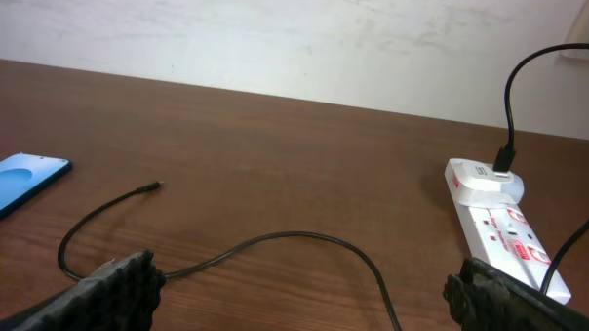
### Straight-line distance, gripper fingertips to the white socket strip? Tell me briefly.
Looks like 28.3 centimetres.

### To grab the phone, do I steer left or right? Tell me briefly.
That's left.

